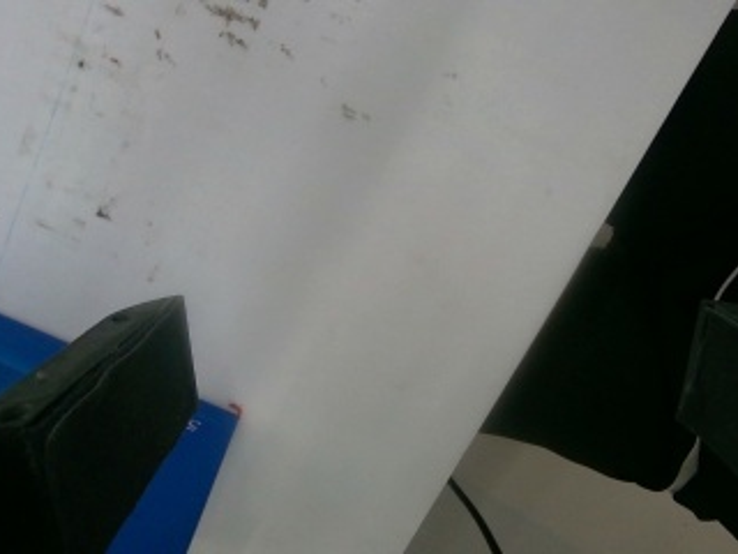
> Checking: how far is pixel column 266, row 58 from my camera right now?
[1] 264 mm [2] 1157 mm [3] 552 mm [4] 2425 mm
[1] 264 mm
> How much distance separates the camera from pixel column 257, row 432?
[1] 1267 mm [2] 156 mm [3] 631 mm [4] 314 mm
[4] 314 mm
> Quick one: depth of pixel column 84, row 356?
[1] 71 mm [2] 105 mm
[1] 71 mm
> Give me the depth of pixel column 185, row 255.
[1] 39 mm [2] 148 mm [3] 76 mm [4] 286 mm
[4] 286 mm
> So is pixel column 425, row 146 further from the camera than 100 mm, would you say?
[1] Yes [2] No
[1] Yes
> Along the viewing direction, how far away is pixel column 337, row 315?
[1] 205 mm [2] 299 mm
[2] 299 mm
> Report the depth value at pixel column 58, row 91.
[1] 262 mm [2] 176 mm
[1] 262 mm
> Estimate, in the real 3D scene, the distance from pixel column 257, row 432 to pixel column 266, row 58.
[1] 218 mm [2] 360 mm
[1] 218 mm
